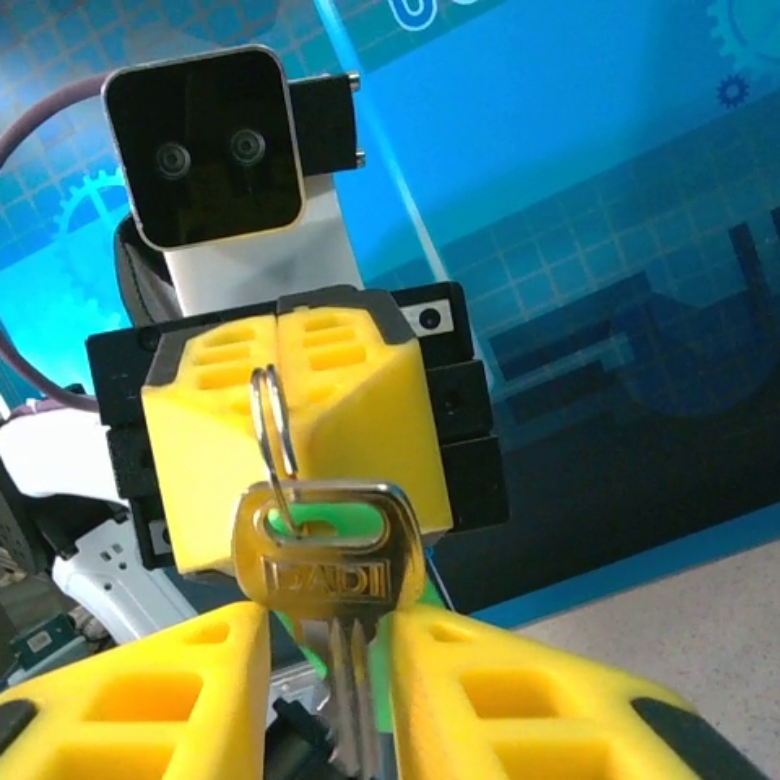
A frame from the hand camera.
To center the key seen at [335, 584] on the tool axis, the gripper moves 1mm right and 14mm up.
